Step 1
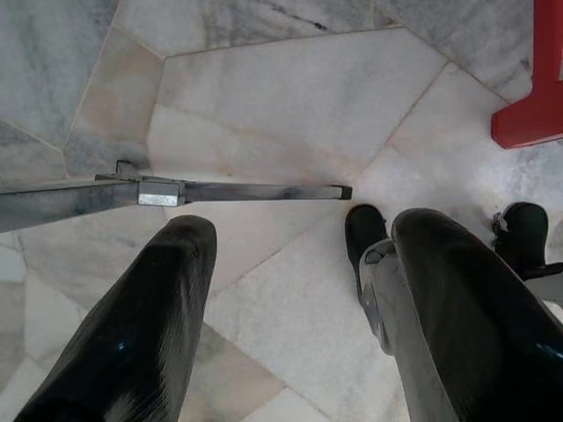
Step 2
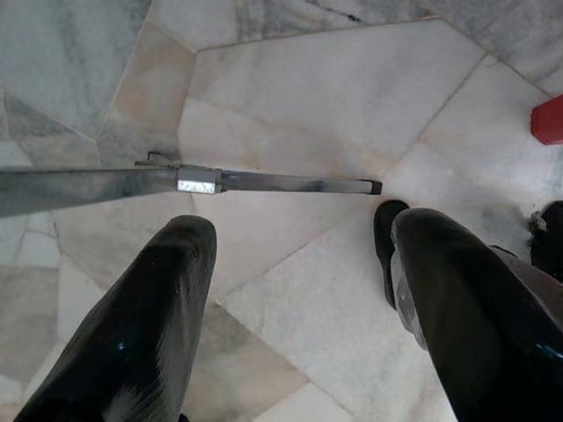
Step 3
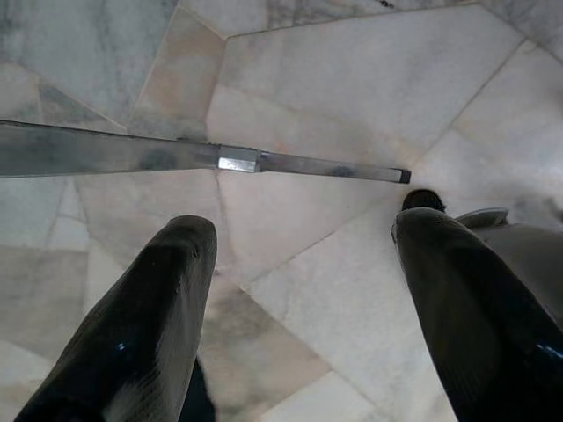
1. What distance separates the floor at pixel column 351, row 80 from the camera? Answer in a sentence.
It's 60 cm away.
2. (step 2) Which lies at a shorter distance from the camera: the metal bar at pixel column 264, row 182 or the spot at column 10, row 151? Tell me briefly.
The metal bar at pixel column 264, row 182.
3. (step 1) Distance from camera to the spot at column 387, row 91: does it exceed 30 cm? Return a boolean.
true
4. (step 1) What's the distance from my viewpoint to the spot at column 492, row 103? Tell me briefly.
Depth: 59 cm.
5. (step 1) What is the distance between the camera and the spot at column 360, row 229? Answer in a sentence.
I'd say 59 cm.
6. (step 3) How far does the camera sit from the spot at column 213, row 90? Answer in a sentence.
The camera is 66 cm from the spot at column 213, row 90.
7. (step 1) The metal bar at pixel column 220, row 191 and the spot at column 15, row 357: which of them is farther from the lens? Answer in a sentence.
I think the spot at column 15, row 357.
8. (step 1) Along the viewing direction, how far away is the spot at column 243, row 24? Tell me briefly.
Approximately 61 cm.
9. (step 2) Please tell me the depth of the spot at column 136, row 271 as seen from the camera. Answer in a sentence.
The spot at column 136, row 271 sits about 7 cm away.
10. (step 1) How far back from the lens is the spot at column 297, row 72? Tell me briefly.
Maybe 61 cm.
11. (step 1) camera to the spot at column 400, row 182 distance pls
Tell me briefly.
62 cm.
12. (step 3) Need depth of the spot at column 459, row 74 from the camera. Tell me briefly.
57 cm.
